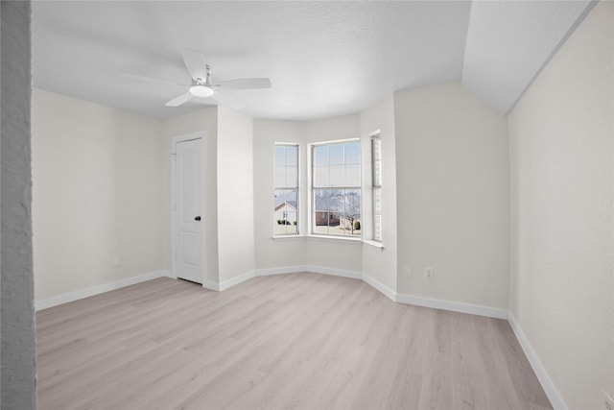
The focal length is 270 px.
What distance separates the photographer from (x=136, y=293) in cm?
360

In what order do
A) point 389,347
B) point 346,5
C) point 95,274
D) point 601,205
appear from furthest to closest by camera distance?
point 95,274
point 389,347
point 346,5
point 601,205

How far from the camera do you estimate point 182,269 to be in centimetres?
412

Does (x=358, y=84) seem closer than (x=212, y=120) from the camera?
Yes

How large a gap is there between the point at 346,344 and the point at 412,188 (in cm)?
181

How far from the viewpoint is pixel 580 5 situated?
133 cm

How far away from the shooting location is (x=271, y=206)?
4340 millimetres

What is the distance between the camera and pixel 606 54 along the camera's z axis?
1.23 m

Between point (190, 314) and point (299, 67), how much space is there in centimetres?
280

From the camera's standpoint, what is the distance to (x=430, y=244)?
10.0 ft

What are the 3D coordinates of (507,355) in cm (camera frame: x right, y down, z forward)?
(158, 119, 215)

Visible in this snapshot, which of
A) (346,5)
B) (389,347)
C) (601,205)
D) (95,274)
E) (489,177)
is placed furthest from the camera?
(95,274)

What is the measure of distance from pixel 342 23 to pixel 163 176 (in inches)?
140

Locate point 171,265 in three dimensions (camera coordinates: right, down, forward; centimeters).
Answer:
(-213, 95, 427)

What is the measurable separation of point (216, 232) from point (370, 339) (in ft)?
7.72

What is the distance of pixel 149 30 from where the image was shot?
2043 millimetres

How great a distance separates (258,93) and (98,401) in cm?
309

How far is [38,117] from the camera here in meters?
3.06

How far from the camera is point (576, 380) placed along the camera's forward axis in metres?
1.46

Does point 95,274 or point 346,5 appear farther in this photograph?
point 95,274

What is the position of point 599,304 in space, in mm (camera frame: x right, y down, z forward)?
(1393, 476, 1296)

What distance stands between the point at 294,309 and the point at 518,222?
7.79ft

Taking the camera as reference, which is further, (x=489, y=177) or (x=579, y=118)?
(x=489, y=177)
